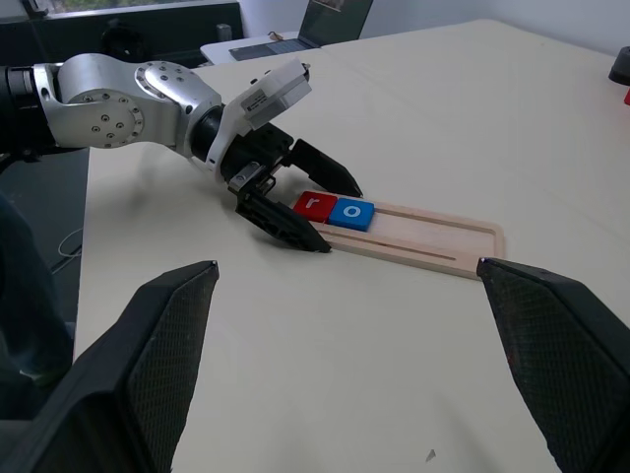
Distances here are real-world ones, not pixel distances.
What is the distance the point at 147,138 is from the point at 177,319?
27.7 centimetres

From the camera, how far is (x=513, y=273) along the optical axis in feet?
0.289

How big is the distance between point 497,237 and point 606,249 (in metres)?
0.077

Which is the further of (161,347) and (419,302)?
(419,302)

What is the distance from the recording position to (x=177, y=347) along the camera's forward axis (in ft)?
0.241

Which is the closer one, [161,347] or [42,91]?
[161,347]

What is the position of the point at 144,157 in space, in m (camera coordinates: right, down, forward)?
(-0.172, -0.082, 0.399)

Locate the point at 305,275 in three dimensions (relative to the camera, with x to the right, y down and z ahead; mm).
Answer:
(-3, 27, 269)

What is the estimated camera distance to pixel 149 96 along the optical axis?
294 mm

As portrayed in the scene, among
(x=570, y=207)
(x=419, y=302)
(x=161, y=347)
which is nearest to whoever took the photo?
(x=161, y=347)

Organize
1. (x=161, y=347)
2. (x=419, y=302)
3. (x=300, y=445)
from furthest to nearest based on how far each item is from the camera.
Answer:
(x=419, y=302)
(x=300, y=445)
(x=161, y=347)

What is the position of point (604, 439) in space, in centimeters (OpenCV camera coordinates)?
(4.7, 3.2, 6.1)

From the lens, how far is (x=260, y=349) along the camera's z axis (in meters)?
0.222

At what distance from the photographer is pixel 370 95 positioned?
0.505 meters

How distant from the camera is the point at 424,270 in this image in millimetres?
270

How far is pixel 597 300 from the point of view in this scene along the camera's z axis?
0.073m

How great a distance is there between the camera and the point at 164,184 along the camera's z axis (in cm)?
35.9

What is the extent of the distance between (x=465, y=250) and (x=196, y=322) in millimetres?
238

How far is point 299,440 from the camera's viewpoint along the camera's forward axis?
0.185m

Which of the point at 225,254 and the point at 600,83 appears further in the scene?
the point at 600,83

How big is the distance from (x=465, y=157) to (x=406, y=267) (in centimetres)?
17.1

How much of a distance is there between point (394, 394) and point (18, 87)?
322mm

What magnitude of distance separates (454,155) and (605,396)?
1.171 ft
